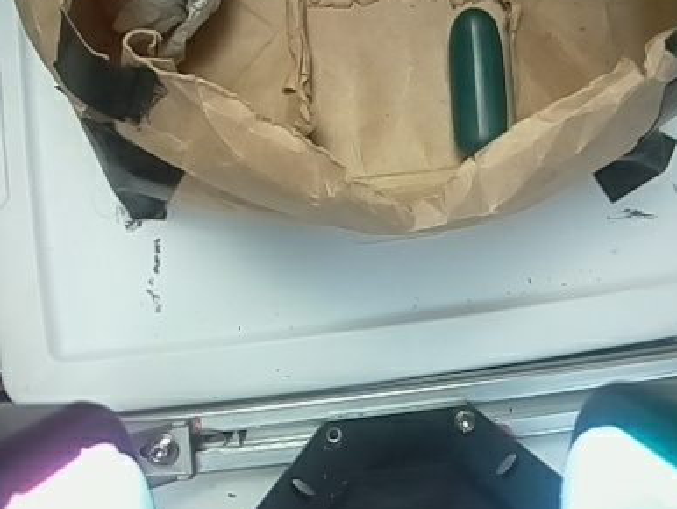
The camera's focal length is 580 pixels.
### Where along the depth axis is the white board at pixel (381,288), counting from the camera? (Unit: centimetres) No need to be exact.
Roughly 28 centimetres

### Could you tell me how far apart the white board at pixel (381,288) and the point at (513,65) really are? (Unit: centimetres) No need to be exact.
Roughly 13 centimetres

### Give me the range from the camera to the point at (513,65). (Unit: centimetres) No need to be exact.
Roughly 28 centimetres

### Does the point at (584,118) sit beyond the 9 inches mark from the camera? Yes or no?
No

